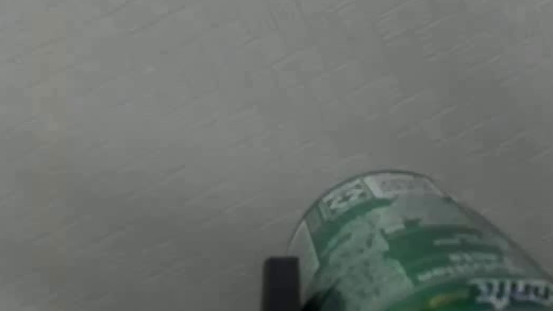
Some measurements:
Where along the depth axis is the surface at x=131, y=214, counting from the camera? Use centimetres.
23.1 cm
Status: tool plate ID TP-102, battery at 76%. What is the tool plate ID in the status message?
TP-102
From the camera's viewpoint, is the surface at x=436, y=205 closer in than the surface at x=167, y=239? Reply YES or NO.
YES
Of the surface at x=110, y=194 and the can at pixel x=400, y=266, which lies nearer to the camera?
the can at pixel x=400, y=266
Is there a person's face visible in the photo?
No, there is no face in view.
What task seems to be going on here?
Possibly approaching or picking up a green container
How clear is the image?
The image is dim and blurry, with low contrast.
